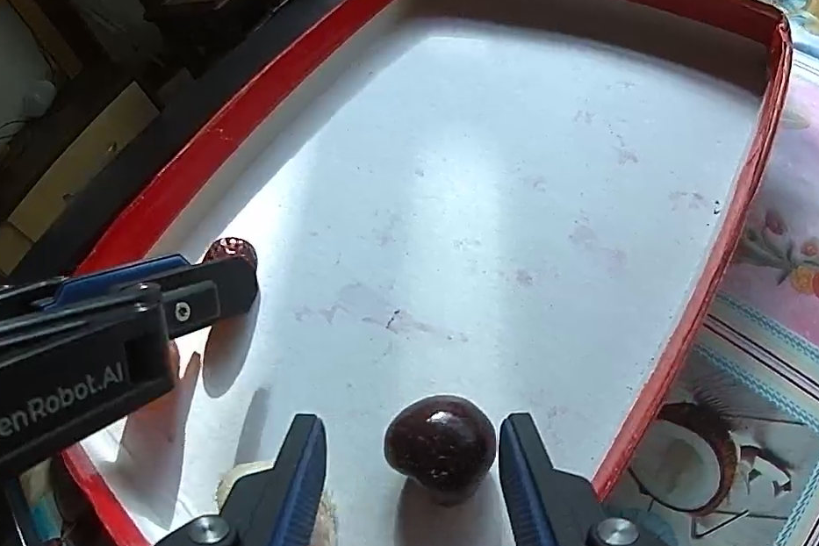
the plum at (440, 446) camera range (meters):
0.12
